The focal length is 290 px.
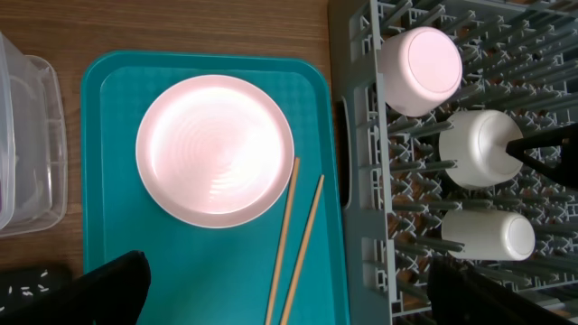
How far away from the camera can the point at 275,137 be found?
391 mm

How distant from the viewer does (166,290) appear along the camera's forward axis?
0.34 metres

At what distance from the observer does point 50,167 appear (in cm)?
31.5

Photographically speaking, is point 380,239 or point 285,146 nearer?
point 380,239

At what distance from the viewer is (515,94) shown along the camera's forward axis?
1.653ft

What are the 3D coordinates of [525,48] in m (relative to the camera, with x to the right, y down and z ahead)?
(0.424, -0.208, 0.524)

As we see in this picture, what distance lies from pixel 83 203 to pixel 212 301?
0.18 meters

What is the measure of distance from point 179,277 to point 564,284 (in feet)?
2.02

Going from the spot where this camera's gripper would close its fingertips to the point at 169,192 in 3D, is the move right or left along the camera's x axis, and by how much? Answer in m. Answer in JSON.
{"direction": "left", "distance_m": 0.142}

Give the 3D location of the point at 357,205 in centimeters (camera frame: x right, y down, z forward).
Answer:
(8.6, 5.4, 37.7)

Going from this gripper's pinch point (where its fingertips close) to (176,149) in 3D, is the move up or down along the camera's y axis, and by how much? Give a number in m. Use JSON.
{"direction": "up", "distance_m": 0.051}

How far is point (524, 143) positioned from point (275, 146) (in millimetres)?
299

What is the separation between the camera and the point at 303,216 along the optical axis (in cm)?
39.8

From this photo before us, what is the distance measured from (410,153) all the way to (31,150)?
476mm

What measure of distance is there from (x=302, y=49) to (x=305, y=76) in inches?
1.70

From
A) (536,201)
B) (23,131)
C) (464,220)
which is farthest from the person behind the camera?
(536,201)

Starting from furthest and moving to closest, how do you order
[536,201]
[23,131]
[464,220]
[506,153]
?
[536,201]
[464,220]
[506,153]
[23,131]

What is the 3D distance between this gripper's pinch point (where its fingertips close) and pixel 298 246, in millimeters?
306

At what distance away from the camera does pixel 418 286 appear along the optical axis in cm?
42.0

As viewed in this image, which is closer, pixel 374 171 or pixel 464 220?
pixel 374 171

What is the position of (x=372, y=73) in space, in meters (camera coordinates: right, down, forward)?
(0.097, -0.106, 0.346)

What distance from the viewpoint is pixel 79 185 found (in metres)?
0.33

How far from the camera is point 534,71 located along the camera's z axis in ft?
1.72

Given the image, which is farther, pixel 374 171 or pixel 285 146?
pixel 285 146

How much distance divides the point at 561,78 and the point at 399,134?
0.36 meters

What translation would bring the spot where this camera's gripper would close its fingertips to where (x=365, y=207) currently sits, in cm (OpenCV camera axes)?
(9.4, 2.1, 26.9)

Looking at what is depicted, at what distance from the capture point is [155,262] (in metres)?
0.34
